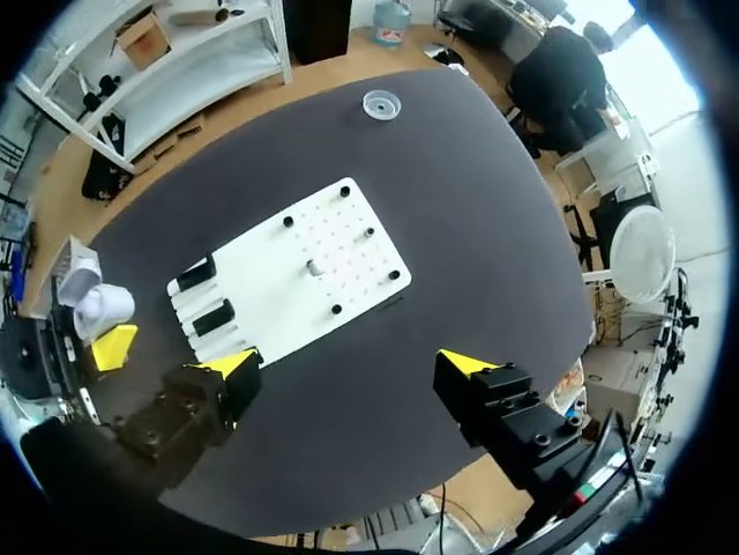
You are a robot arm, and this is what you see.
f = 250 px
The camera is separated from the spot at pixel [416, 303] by 0.31 metres.
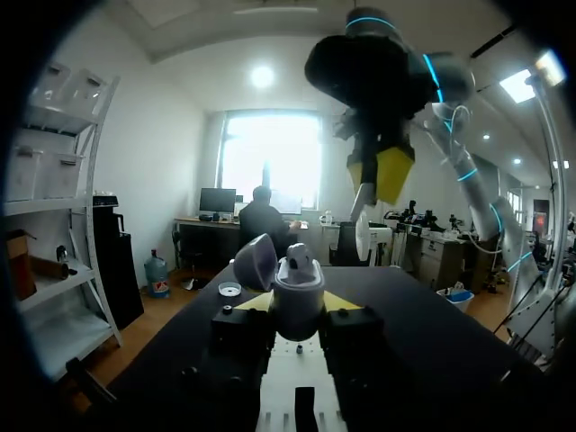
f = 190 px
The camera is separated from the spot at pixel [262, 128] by 2.73 metres.
